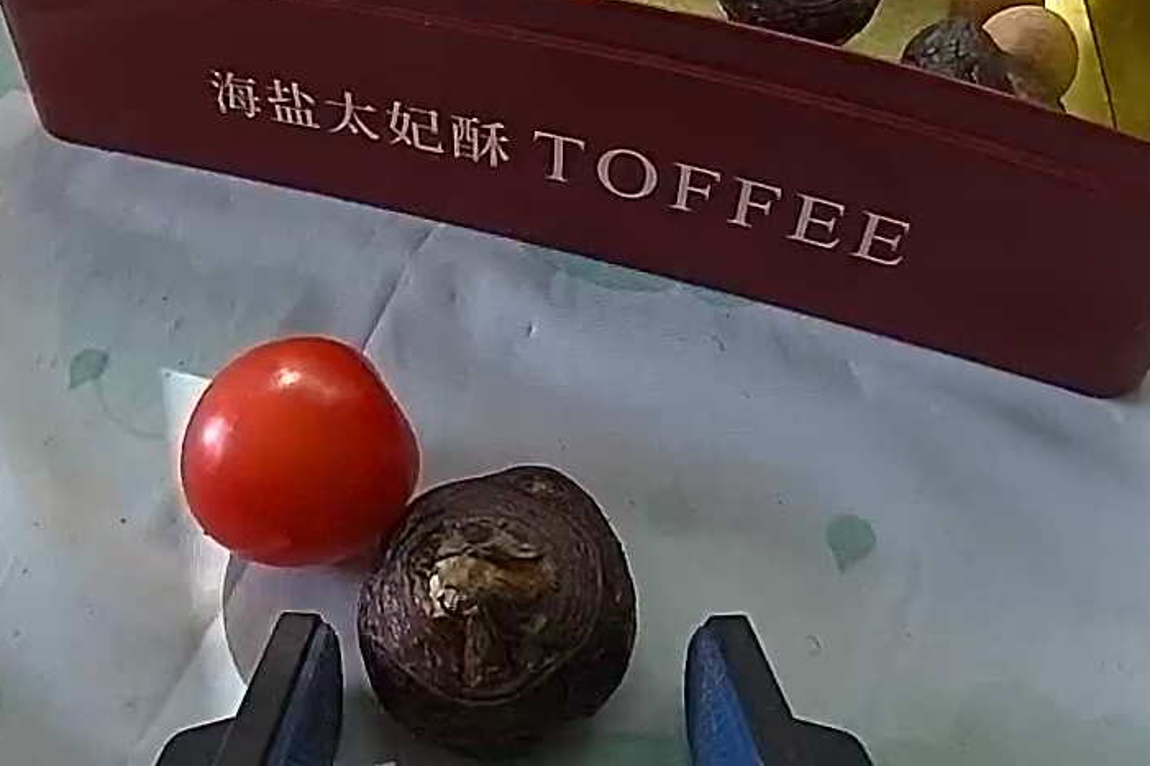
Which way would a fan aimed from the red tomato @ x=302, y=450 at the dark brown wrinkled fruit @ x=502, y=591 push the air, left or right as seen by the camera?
right
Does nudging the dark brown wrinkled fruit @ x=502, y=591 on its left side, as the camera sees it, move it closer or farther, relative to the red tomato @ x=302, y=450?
farther
